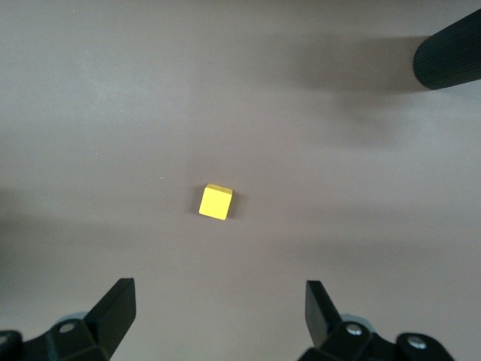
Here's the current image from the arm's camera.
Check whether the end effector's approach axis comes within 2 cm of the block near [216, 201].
No.

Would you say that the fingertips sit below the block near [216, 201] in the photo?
Yes.

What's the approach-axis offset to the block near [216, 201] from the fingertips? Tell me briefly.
The block near [216, 201]: 35.4 cm.

